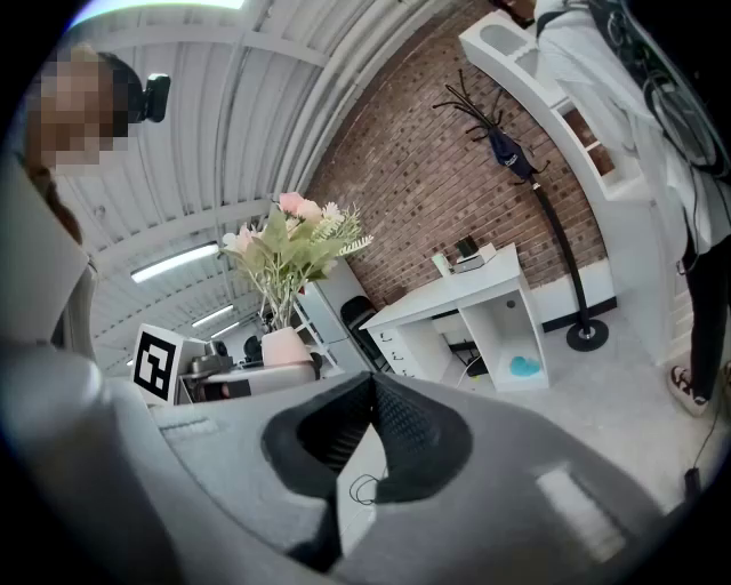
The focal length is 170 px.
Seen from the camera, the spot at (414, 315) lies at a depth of 103 centimetres.
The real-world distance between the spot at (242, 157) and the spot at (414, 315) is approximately 242 centimetres.
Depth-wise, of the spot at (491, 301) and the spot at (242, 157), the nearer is the spot at (491, 301).
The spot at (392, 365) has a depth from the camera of 146 centimetres.
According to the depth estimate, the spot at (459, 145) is 93 centimetres from the camera.
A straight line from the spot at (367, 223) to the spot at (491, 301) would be 135 centimetres long.
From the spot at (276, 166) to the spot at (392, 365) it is 270 centimetres.
